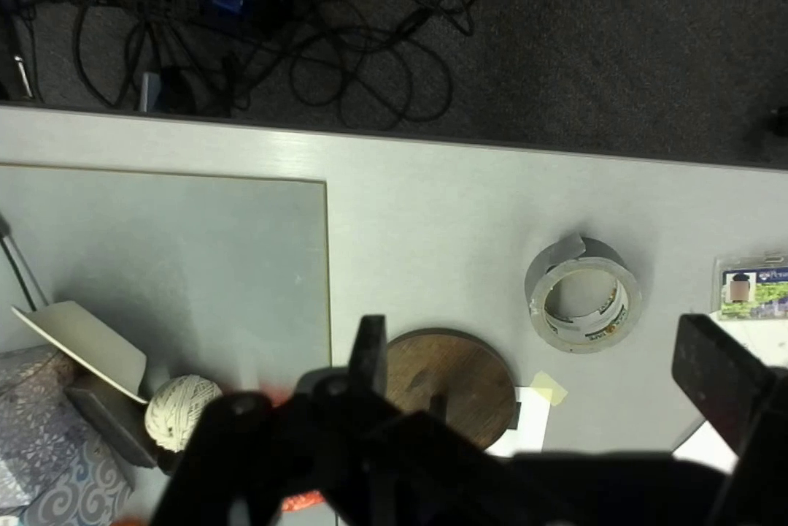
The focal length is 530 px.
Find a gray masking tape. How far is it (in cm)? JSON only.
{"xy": [586, 333], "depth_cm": 52.2}
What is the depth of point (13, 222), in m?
0.562
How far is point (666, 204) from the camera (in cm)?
50.0
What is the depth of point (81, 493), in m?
0.599
